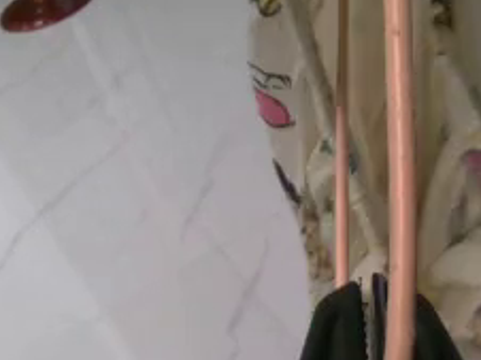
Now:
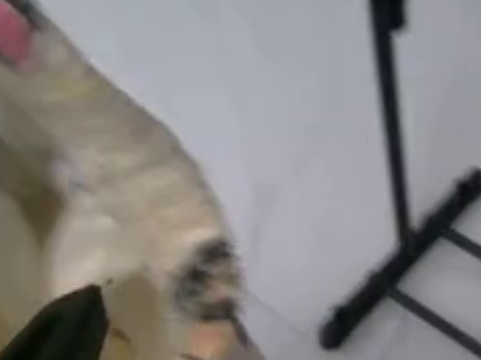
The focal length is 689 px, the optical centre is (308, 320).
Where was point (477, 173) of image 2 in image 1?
out of view
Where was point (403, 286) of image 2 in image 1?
out of view
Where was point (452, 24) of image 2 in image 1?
out of view
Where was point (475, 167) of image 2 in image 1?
out of view
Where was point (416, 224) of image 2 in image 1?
out of view
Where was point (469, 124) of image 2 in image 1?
out of view
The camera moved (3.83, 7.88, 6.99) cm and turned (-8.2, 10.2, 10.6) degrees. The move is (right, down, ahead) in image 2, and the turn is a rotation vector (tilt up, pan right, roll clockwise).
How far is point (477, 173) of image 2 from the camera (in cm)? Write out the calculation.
Same point in image 1: out of view, so can't triangulate
Depth by eye: about 116.5 cm
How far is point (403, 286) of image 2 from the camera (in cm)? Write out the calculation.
Same point in image 1: out of view, so can't triangulate
Depth by eye: about 112.7 cm
